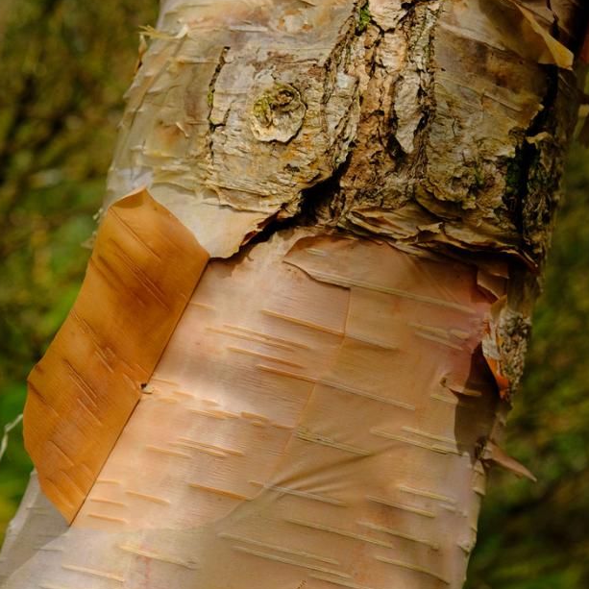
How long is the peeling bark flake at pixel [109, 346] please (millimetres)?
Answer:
110 millimetres
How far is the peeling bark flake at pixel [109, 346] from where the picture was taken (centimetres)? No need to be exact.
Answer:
49 centimetres
